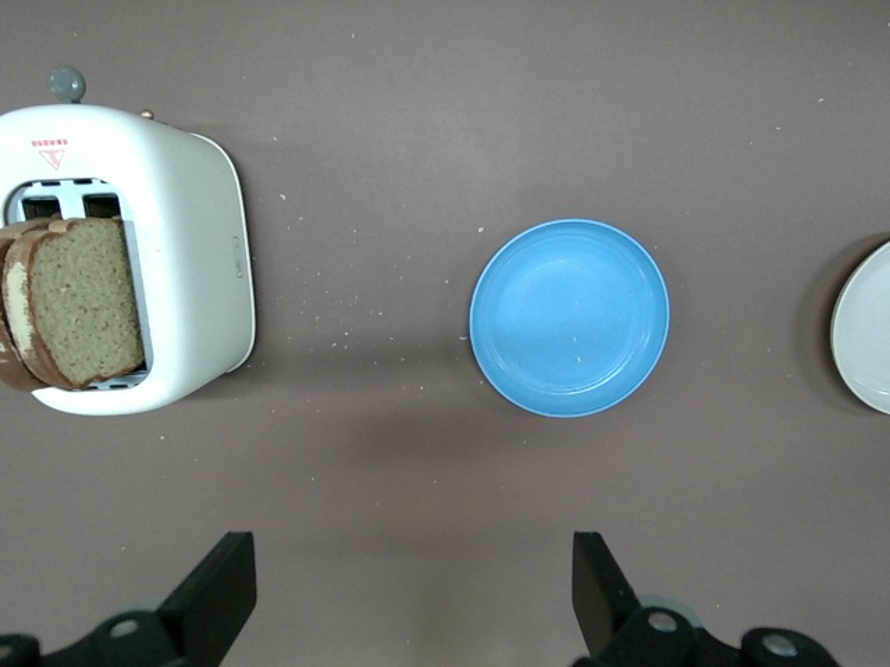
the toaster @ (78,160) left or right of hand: left
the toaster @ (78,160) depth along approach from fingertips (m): 0.214
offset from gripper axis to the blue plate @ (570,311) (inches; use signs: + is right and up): 5.2, 2.2
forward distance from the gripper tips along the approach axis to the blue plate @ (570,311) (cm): 38.9
